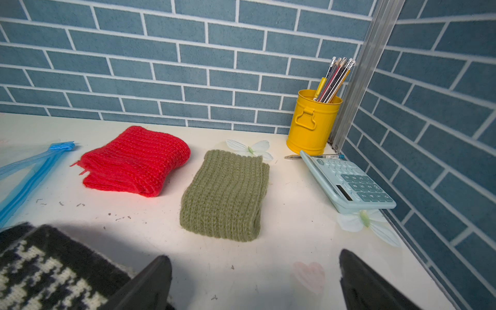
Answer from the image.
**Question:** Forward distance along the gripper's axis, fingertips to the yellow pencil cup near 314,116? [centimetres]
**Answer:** 29.6 cm

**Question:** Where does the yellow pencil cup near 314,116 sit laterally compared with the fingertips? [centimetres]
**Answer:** 13.0 cm to the right

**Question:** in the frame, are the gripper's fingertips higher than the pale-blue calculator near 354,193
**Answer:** no

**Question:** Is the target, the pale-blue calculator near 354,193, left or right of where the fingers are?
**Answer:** right

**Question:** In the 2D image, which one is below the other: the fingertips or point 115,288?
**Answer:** point 115,288

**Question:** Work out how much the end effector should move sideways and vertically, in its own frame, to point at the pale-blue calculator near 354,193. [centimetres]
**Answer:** 17.2 cm to the right / 8.9 cm down

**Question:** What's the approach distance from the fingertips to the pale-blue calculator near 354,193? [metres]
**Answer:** 0.176 m

